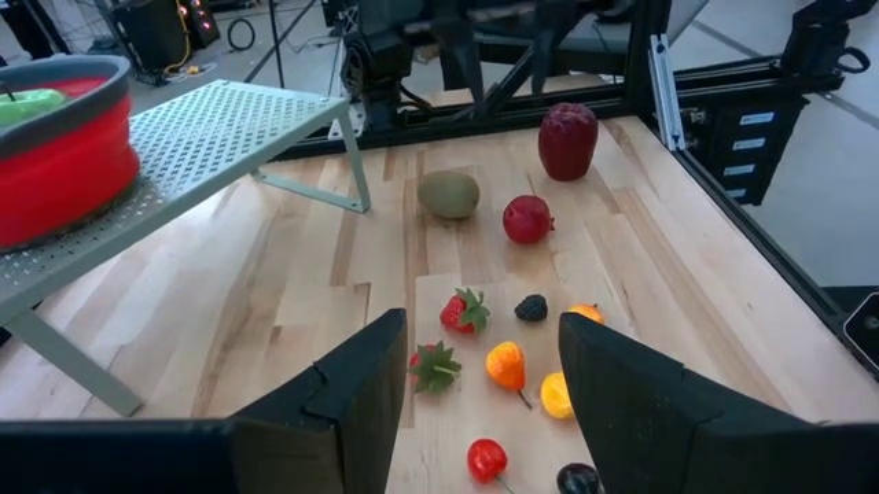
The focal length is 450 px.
The gripper backs away from the red apple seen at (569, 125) by moving to the left.
Increasing the gripper's distance from the dark berry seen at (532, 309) requires a lateral move to the left.
Sliding the dark berry over to the red apple would move it in the image in this vertical direction: up.
